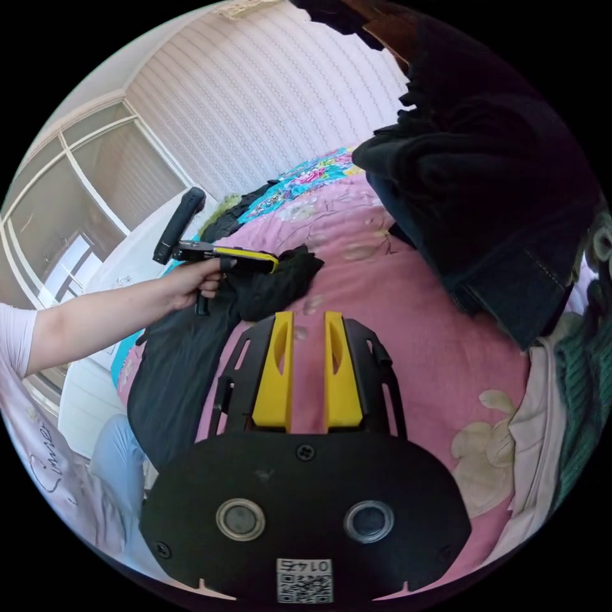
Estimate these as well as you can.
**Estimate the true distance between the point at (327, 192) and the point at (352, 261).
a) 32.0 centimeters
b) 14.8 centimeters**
a

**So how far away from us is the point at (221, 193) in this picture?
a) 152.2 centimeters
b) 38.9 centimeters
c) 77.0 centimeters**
a

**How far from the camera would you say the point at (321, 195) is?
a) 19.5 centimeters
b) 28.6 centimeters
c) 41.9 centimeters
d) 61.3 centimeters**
c

